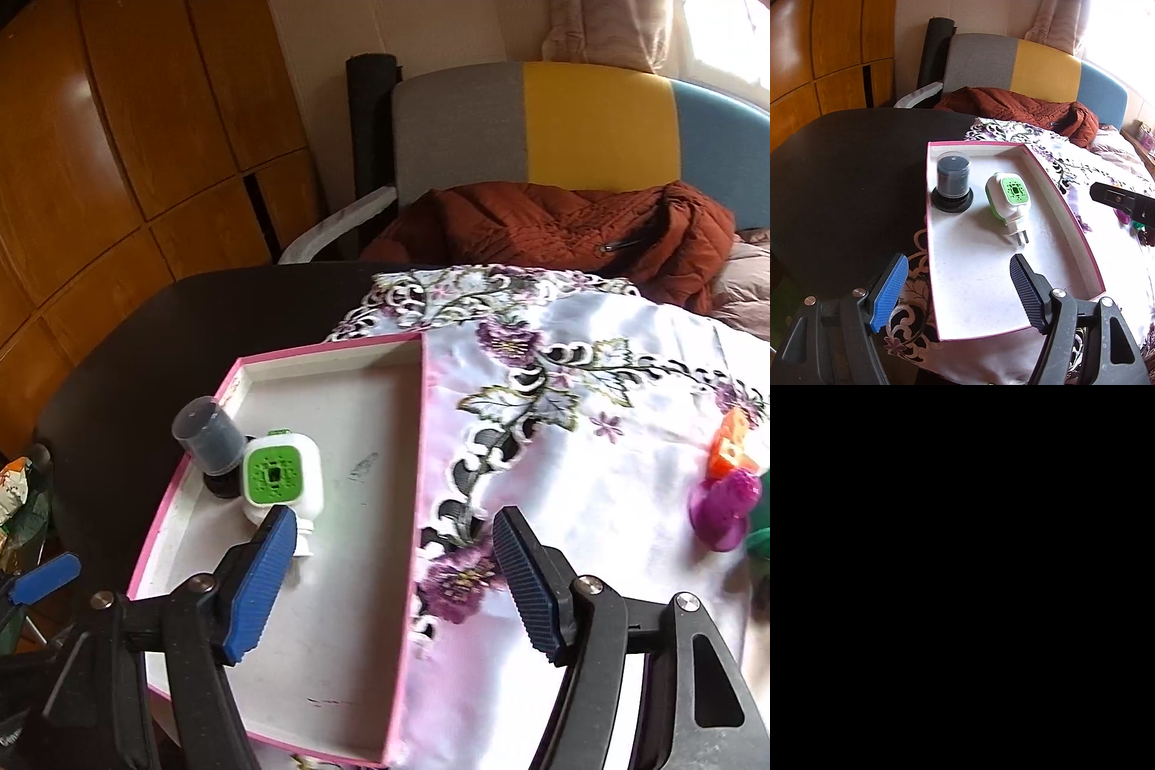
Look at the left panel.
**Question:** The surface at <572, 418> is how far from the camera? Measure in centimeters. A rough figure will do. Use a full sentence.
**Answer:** Along the camera's viewing axis, the surface at <572, 418> is 23 centimeters out.

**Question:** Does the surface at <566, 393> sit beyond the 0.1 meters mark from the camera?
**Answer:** yep

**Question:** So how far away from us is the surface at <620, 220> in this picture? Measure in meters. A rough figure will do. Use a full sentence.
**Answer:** From where the picture was taken, the surface at <620, 220> is about 0.49 meters away.

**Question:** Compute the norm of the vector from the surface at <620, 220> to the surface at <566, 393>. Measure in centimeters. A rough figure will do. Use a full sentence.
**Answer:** The 3D distance between the surface at <620, 220> and the surface at <566, 393> comes to 47 centimeters.

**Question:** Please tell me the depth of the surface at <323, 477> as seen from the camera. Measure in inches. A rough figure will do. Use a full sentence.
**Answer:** Along the camera's viewing axis, the surface at <323, 477> is 10 inches out.

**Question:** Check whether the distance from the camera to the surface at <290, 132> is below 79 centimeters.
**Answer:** nope

